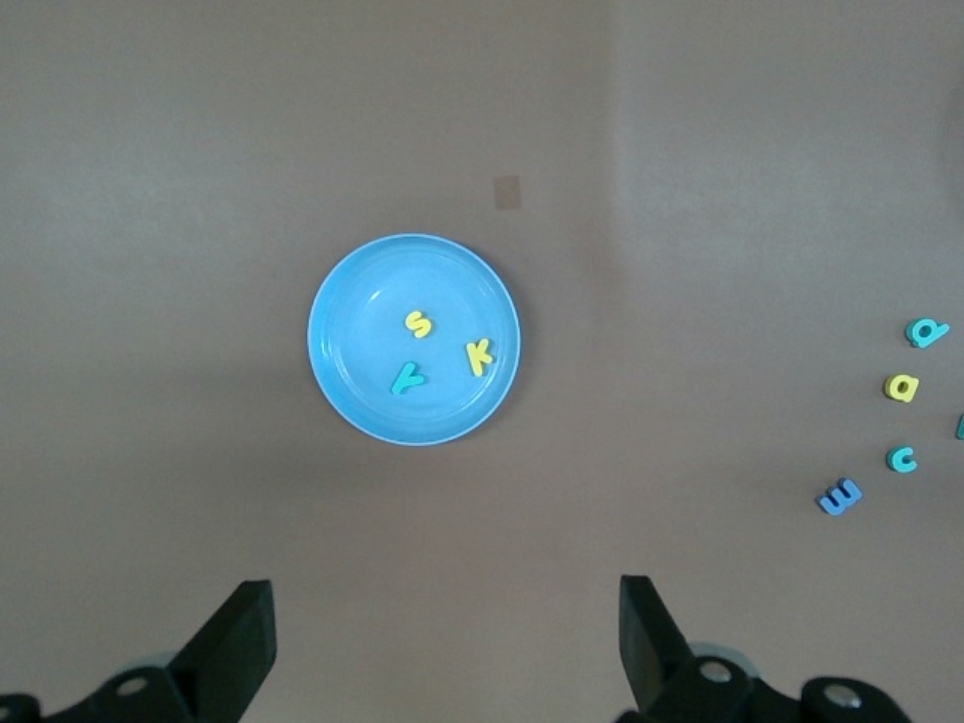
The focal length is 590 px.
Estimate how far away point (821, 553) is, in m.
0.586
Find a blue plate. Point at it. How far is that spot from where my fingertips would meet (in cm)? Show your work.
Where the fingertips would meet: pixel (450, 588), depth ≈ 16.4 cm
Blue plate: pixel (407, 312), depth ≈ 55.8 cm
Ahead = object depth - fingertip depth = 55.8 - 16.4 = 39.4 cm
Right of the fingertips ≈ -6.5 cm
Down from the fingertips ≈ -11.5 cm
Total distance = √(ahead² + right² + down²) = √(39.4² + (-6.5)² + (-11.5)²) = 41.6 cm
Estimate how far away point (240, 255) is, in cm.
55.8
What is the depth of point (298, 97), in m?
0.534
